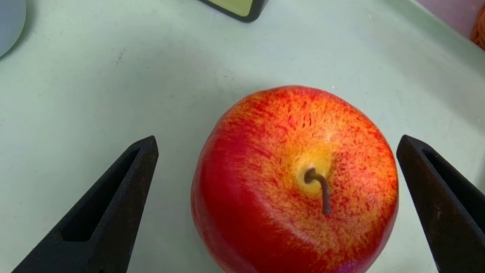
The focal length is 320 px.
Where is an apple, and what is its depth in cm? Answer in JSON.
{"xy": [294, 189], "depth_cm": 9.8}
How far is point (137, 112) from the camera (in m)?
0.161
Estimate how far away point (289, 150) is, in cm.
10.1
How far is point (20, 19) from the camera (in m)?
0.151
